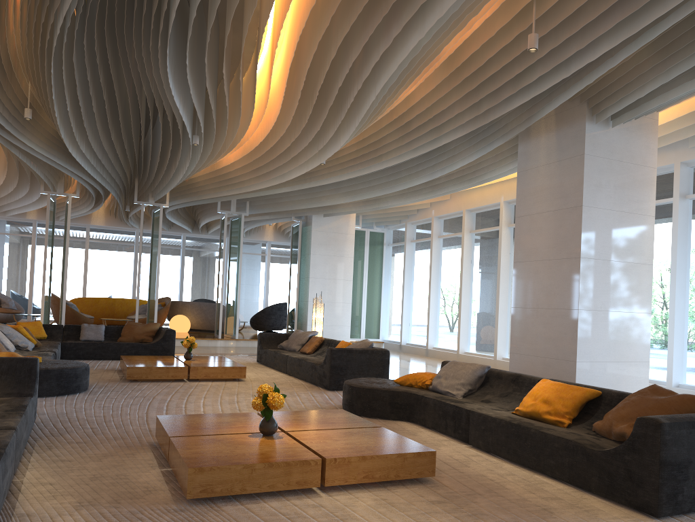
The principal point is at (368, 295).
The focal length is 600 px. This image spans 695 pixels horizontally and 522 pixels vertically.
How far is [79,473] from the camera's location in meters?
3.85

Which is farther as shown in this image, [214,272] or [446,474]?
[214,272]

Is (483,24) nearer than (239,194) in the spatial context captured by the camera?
Yes

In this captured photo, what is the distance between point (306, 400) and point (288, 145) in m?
4.65

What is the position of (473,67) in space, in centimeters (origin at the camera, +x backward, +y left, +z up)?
(-671, -117, 254)

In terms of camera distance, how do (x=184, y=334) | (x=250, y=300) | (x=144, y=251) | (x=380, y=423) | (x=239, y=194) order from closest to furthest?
(x=380, y=423), (x=239, y=194), (x=184, y=334), (x=144, y=251), (x=250, y=300)

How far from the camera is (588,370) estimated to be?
729 centimetres

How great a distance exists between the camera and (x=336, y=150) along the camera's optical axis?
30.0 feet

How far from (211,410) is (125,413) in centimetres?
84

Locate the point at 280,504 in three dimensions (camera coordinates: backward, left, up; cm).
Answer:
(-343, 50, -119)

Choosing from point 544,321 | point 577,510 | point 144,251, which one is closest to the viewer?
point 577,510

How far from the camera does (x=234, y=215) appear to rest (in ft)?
54.4

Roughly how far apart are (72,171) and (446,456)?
1052 cm

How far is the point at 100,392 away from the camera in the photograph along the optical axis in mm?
7106

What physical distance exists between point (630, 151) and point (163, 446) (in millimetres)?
6474

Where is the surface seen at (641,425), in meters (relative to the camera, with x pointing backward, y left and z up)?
(-3.57, -1.62, -0.77)

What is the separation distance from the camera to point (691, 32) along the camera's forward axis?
5380 millimetres

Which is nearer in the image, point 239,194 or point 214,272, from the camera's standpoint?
point 239,194

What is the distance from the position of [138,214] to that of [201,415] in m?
16.1

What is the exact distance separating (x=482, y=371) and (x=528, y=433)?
5.24 ft

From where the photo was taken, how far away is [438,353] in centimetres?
1452

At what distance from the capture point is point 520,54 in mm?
6258

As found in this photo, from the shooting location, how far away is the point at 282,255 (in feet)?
77.2
